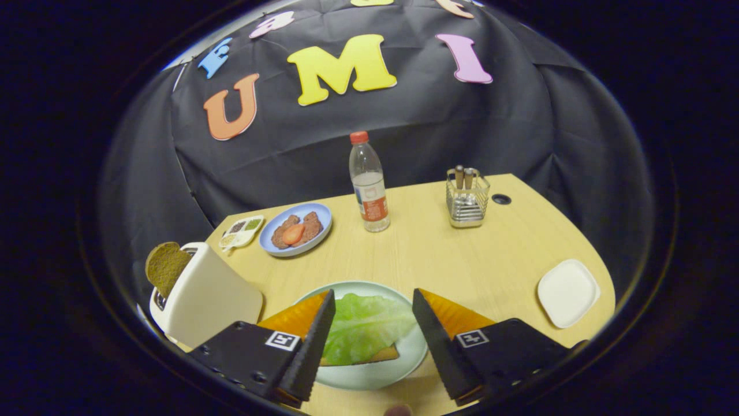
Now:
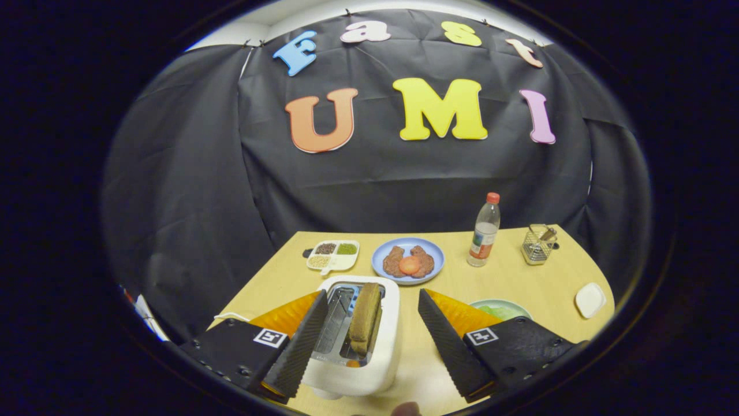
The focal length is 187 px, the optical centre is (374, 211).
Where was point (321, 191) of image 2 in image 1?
[239, 173]
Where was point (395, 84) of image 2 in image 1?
[289, 58]
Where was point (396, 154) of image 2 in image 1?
[299, 121]
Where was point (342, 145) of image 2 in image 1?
[249, 126]
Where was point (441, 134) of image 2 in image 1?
[340, 90]
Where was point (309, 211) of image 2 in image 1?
[235, 195]
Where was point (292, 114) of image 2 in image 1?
[208, 110]
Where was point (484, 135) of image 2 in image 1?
[392, 82]
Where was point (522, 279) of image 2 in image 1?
[440, 248]
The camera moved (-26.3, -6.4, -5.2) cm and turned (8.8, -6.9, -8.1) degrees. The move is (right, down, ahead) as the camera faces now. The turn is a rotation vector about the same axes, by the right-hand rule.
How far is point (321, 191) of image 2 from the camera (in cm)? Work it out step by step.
In image 1: (239, 173)
Lens distortion: too large to triangulate
Estimated depth ~ 81.9 cm
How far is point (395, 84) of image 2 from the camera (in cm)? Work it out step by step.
In image 1: (289, 58)
Lens distortion: too large to triangulate
Estimated depth ~ 58.4 cm
